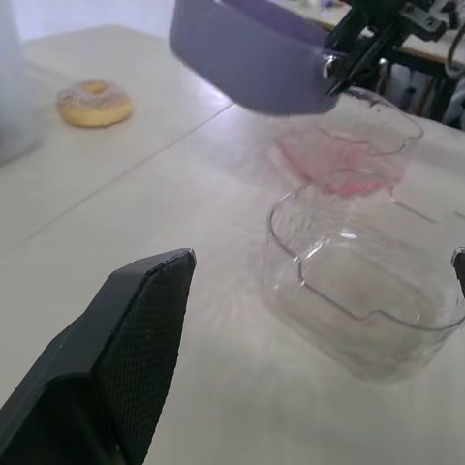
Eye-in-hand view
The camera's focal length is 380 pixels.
The doughnut seen at <94, 103> measures 8.5 centimeters across.
The photo places the doughnut seen at <94, 103> at a depth of 45.4 centimeters.
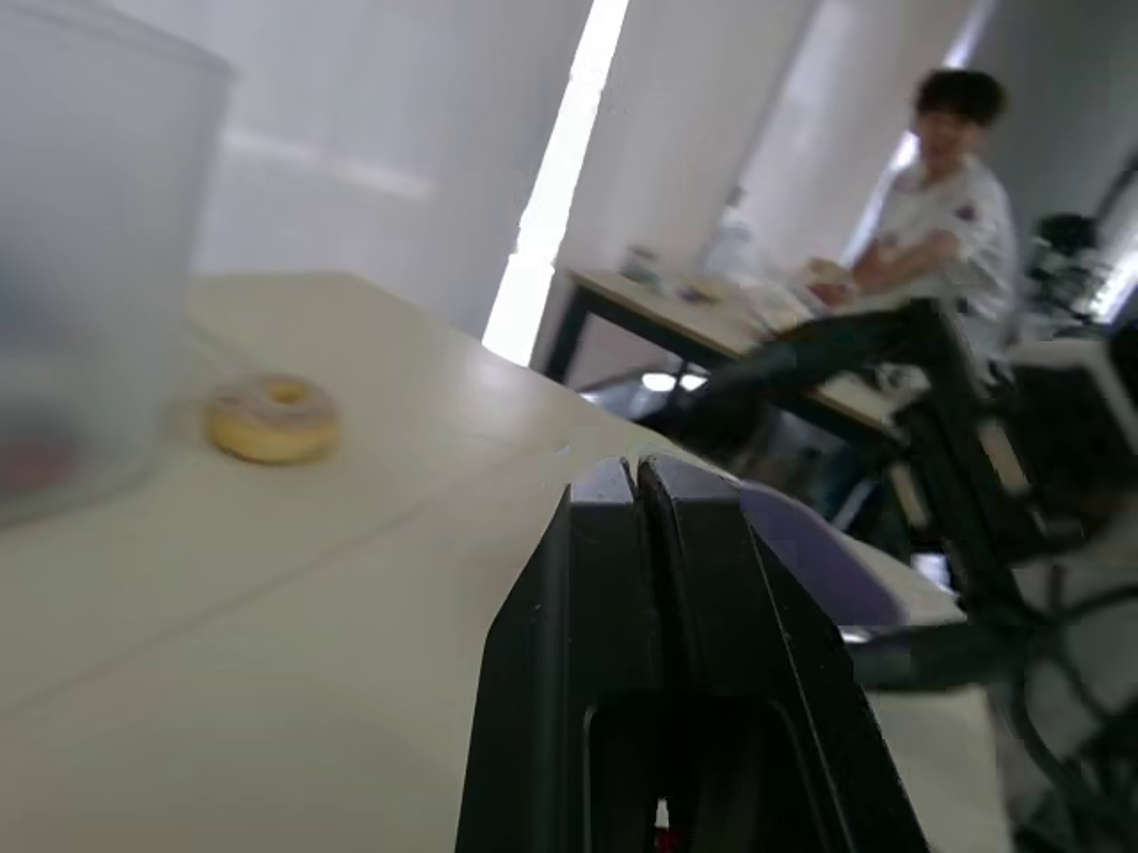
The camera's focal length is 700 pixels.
The photo places the doughnut seen at <274, 418> at a depth of 44.0 centimeters.
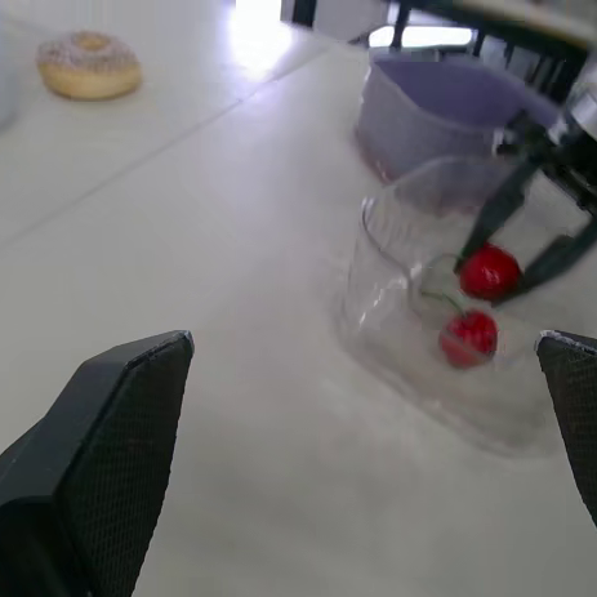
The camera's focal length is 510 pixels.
The photo places the held cherry seen at <489, 271> at a depth of 27.1 centimeters.
